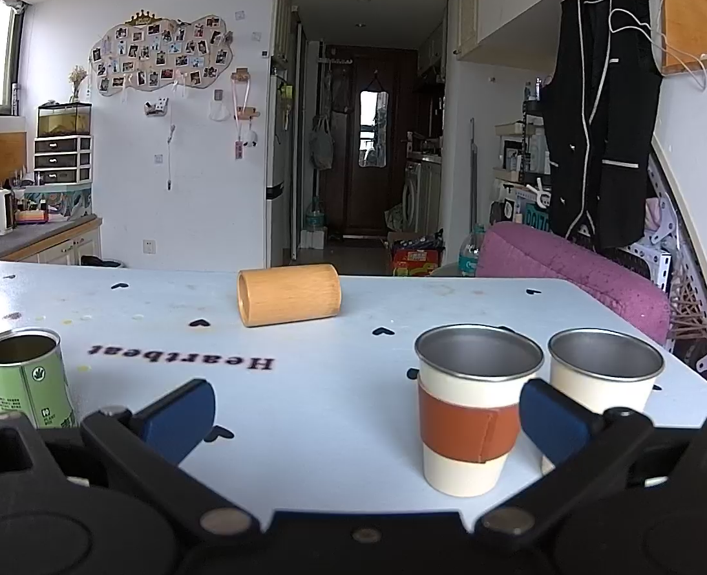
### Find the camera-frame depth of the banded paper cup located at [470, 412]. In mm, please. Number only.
269

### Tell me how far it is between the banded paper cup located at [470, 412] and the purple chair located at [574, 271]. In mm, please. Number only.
696

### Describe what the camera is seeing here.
A black gripper with blue pads reaches over a pale table printed with small dark hearts and the word "Heartbeat". On the table are two cream cups with metal rims, a green can and a wooden cylinder lying on its side. Behind it is a home with a photo display on the wall, a pink-purple seat and a hallway leading to a dark door.

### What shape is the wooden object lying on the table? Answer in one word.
Cylinder

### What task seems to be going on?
Picking up or arranging cups

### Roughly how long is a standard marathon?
About 42 kilometres

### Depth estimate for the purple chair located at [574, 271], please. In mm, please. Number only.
859

